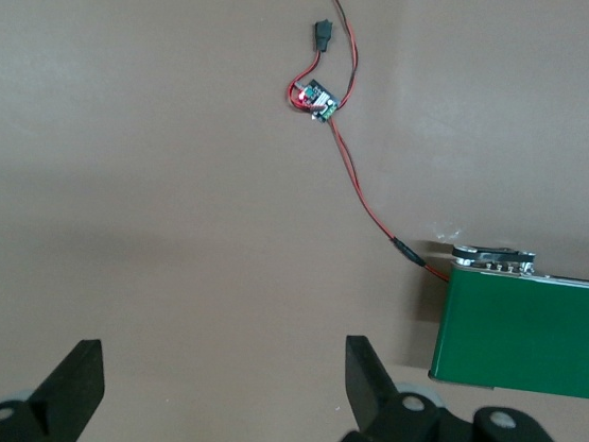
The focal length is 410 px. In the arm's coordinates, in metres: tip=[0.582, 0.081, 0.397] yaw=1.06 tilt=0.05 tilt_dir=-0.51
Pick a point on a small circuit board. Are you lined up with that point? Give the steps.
Small circuit board: pixel (317, 103)
Going straight down, the gripper lands at: (245, 197)
Gap right in the image ≈ 0.098 m
Gap up in the image ≈ 0.124 m
Image right, in the arm's axes = (cos(yaw), sin(yaw)) = (cos(1.06), sin(1.06)) = (0.489, 0.872)
Image up, in the arm's axes = (-sin(yaw), cos(yaw)) = (-0.872, 0.489)
Move = gap right × image right + gap up × image up = 0.098 × (0.489, 0.872) + 0.124 × (-0.872, 0.489) = (-0.060, 0.146) m
Goal = tip + move = (0.582, 0.081) + (-0.060, 0.146) = (0.522, 0.227) m
Distance to move = √((-0.060)² + 0.146²) = 0.158 m
Lined up (within 0.02 m)? 0.158 ≥ 0.02, so no
